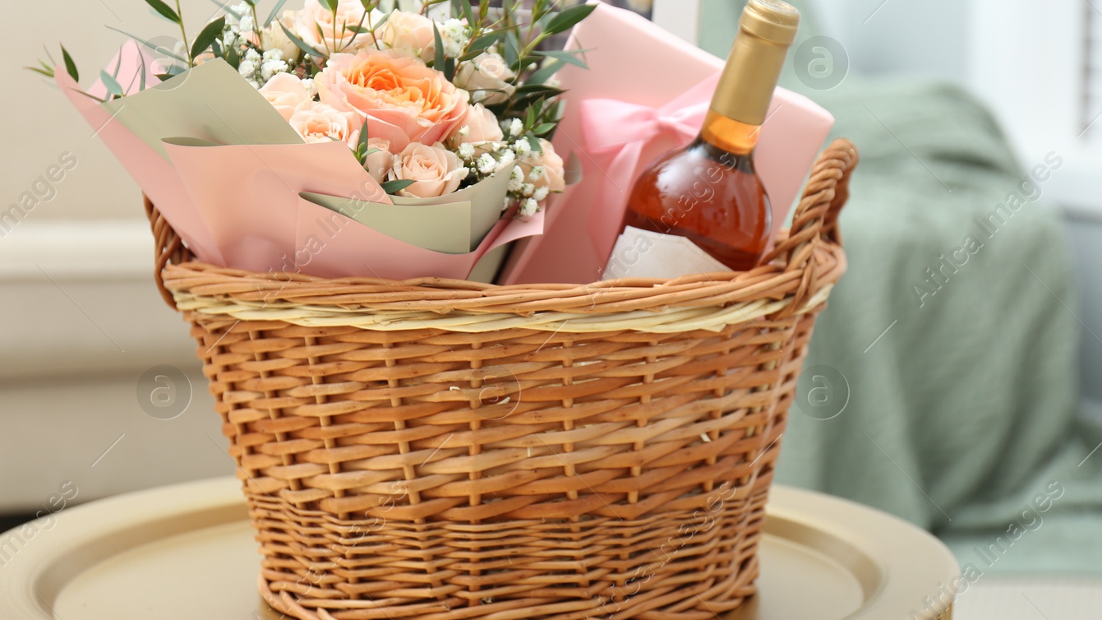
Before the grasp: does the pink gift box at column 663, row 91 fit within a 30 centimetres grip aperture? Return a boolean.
True
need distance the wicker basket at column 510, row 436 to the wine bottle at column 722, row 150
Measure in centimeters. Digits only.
21.8
